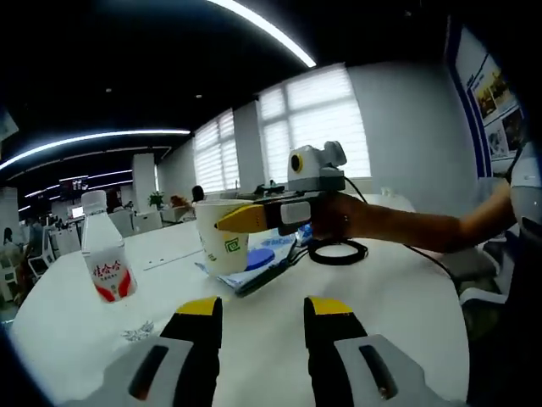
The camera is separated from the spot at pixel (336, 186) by 0.23 m.
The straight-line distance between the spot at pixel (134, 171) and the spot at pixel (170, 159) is 1.33 m.
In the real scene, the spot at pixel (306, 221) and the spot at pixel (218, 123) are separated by 4.38 m, point to point.
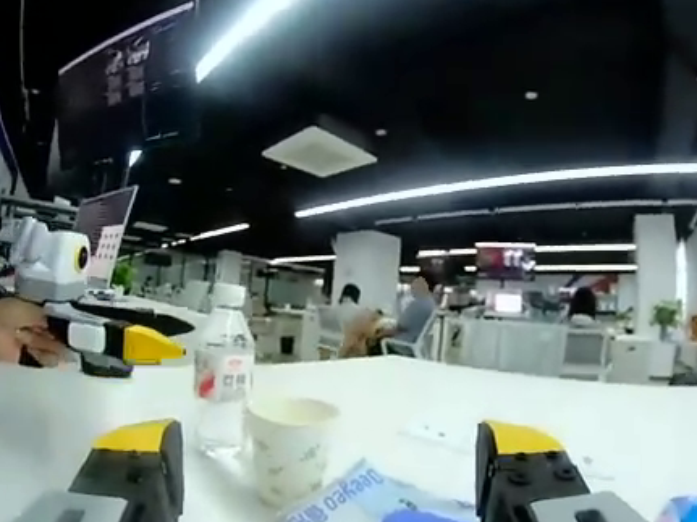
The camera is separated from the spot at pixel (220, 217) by 5.13 m.
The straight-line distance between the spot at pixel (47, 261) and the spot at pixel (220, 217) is 5.26 m.
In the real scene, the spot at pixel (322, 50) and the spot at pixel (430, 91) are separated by 1.02 m, point to point.
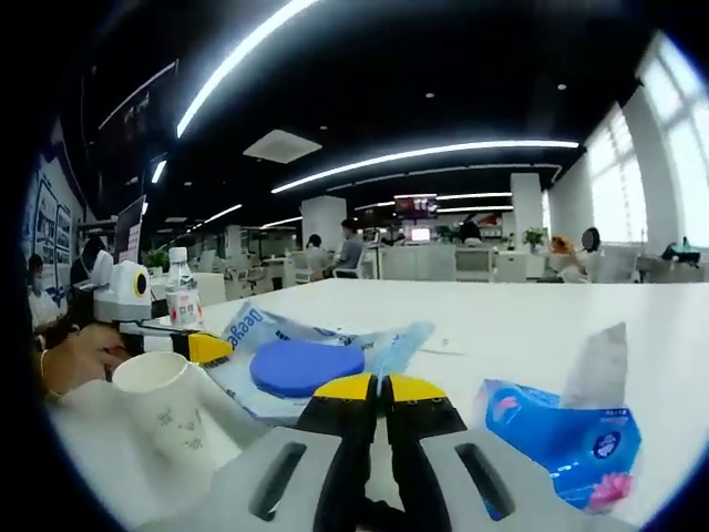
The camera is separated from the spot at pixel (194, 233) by 4.30 m.
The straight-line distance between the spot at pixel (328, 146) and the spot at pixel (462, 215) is 3.21 m.
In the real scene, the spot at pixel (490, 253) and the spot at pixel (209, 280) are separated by 2.69 m, point to point.
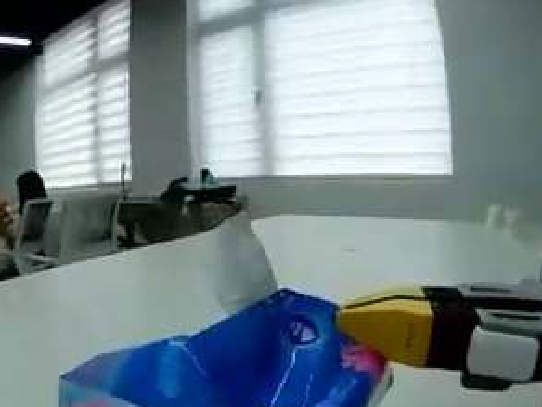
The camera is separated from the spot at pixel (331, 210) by 2.38 m.
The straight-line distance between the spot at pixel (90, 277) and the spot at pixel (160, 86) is 2.44 m.
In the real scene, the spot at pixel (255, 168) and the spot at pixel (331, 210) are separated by 0.62 m, point to point.
